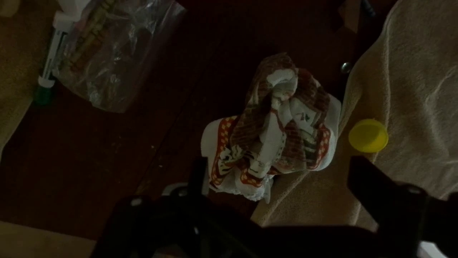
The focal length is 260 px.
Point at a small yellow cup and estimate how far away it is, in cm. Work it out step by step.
Location: (368, 136)
Endpoints: (368, 118), (368, 153)
Size in the image = 153 - 118 = 35 px
Physical size ~ 6.3 cm
Depth = focal length * physical size / size in the image = 260 * 6.3 / 35 = 46.8 cm
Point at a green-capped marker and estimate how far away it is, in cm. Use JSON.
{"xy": [50, 59], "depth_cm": 31.2}
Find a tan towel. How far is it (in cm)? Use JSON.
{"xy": [422, 118], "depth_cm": 48.8}
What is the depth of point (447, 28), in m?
0.408
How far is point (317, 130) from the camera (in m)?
0.378
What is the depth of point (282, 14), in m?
0.357
